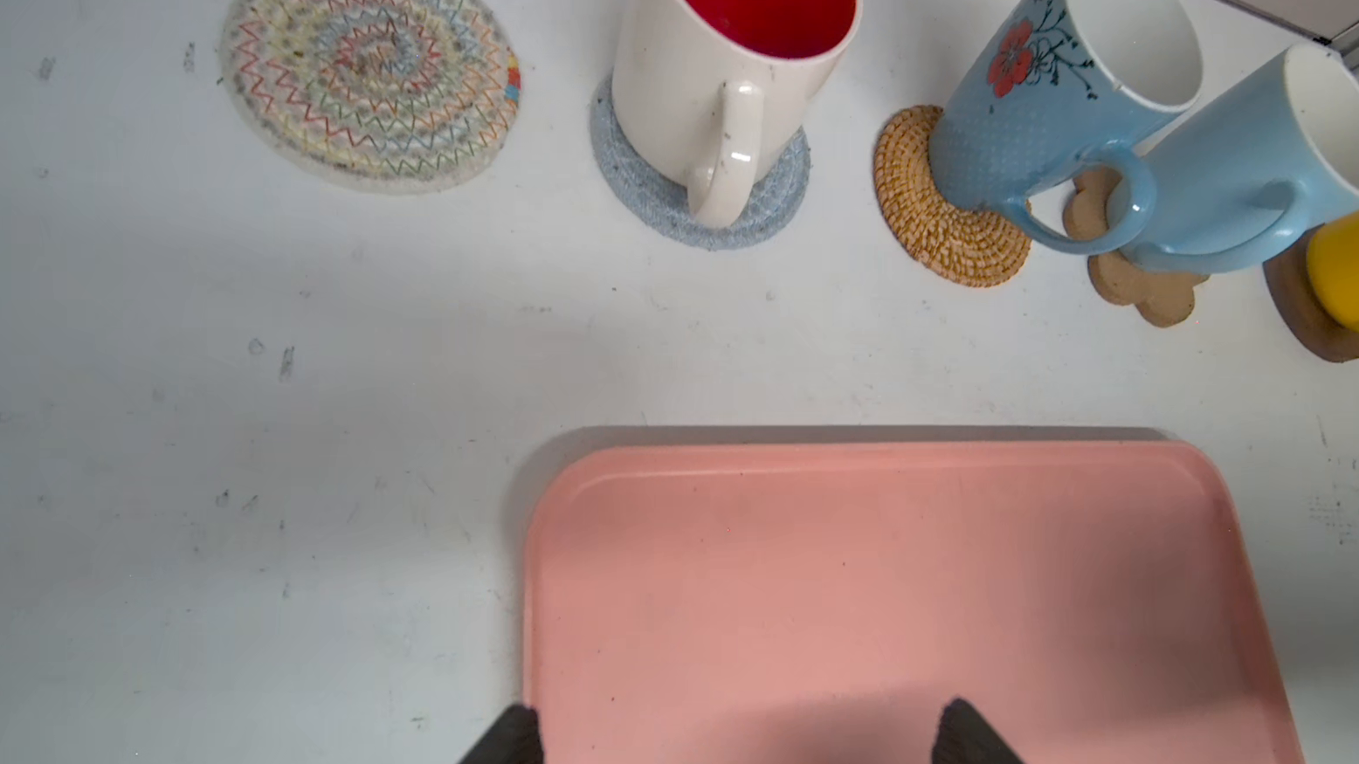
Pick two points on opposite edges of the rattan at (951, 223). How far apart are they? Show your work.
Actual span ≈ 10.5 cm
Edges: (884, 125), (995, 286)
Span in pixels = √((995 - 884)² + (286 - 125)²) = 196 px
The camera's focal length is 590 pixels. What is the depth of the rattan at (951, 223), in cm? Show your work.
Depth = focal length × actual span / span in pixels = 590 × 10.5 / 196 = 31.6 cm
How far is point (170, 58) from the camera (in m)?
0.216
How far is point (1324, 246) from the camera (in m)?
0.415
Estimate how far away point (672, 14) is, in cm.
19.6
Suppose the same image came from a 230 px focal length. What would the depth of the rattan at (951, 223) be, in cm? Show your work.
Depth = focal length × actual span / span in pixels = 230 × 10.5 / 196 = 12.3 cm
